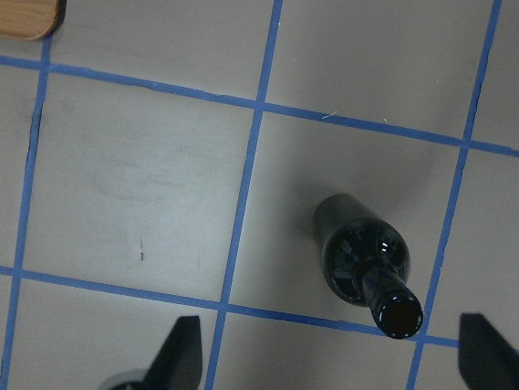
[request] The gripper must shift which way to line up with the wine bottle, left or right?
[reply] right
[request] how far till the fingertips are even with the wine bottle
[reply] ~157 mm
